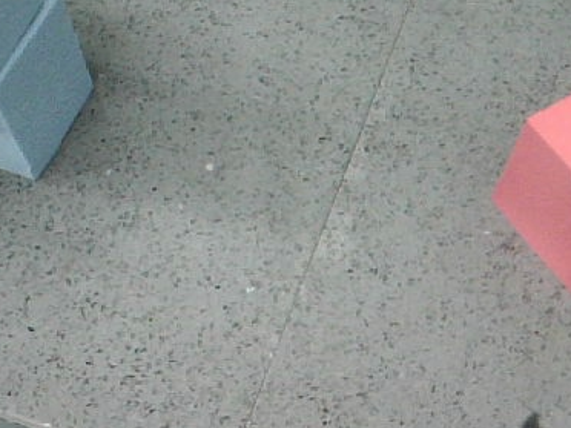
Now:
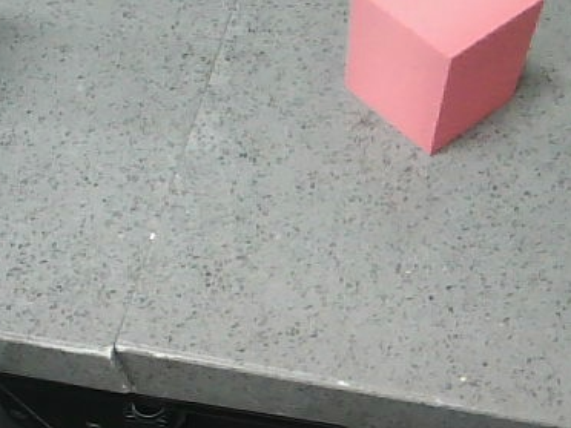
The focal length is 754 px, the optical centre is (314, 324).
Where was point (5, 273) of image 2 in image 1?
[119, 381]
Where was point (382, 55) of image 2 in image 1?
[545, 194]
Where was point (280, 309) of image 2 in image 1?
out of view
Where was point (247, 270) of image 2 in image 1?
[367, 411]
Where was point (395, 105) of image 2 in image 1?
[546, 239]
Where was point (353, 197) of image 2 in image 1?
[487, 337]
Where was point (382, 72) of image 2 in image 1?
[540, 207]
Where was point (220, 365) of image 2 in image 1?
out of view
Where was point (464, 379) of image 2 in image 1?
out of view
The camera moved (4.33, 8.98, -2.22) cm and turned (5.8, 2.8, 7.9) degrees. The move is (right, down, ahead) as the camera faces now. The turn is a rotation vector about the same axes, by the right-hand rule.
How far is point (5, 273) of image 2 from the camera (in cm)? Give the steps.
In image 1: (119, 381)
Lens distortion: small
Corrected for the turn = (119, 381) rotated by (-5.8, -2.8, -7.9) degrees = (91, 490)
Shift in y = 490 - 273 = 217 px
Pixels from centre = 490 - 324 = 166 px
Depth = (focal length × move down - pixels from centre × move ahead) / shift = (754 × 8.98 - 166 × (-2.22)) / 217 = (6770.92 - (-368.52)) / 217 = 7139.44 / 217 = 32.9 cm
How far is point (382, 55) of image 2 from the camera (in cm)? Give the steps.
In image 1: (545, 194)
Lens distortion: small
Corrected for the turn = (545, 194) rotated by (-5.8, -2.8, -7.9) degrees = (488, 245)
Shift in y = 245 - 55 = 190 px
Pixels from centre = 245 - 324 = -79 px
Depth = (focal length × move down - pixels from centre × move ahead) / shift = (754 × 8.98 - (-79) × (-2.22)) / 190 = (6770.92 - 175.38) / 190 = 6595.54 / 190 = 34.7 cm
